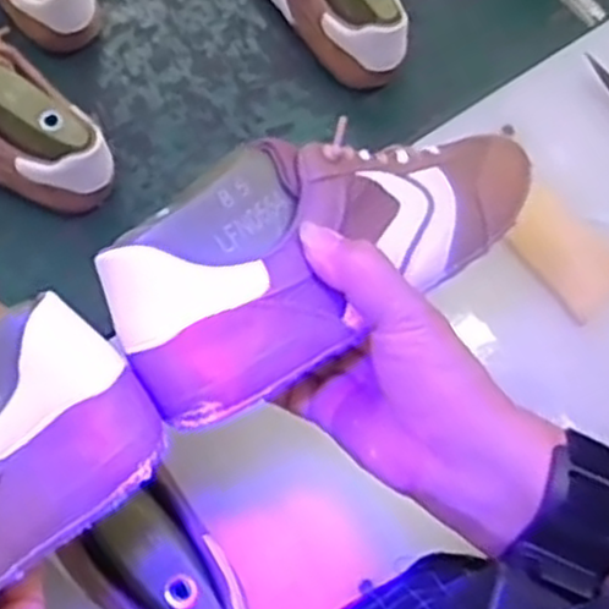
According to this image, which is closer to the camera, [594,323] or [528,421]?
[528,421]

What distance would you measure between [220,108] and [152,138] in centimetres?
6.2

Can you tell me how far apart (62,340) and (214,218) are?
0.085 metres

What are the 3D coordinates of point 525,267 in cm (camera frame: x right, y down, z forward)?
(15.1, -2.8, 65.6)

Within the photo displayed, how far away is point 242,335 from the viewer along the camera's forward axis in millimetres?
374

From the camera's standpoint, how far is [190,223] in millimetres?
389

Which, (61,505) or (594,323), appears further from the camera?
(594,323)

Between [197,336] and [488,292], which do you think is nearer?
[197,336]

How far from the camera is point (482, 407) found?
38.4 cm

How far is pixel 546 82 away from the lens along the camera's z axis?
695mm

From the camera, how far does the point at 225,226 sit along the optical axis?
39.8cm

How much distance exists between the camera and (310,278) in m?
0.398

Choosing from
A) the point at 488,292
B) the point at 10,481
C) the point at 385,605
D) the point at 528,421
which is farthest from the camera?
the point at 488,292

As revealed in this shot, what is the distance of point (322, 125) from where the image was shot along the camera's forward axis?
73.0 centimetres

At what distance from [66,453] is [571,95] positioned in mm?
500

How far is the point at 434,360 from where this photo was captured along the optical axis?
1.256 ft

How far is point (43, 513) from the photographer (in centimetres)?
35.1

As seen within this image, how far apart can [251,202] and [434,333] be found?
9.7cm

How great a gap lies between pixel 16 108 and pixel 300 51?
0.839 feet

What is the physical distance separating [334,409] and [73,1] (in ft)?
1.378

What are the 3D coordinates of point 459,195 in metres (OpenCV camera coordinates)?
(0.075, -0.055, 0.458)

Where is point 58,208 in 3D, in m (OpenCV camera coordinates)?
(-0.184, -0.071, 0.665)

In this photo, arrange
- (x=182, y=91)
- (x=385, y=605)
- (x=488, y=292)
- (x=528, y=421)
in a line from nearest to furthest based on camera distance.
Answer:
(x=528, y=421) < (x=385, y=605) < (x=488, y=292) < (x=182, y=91)
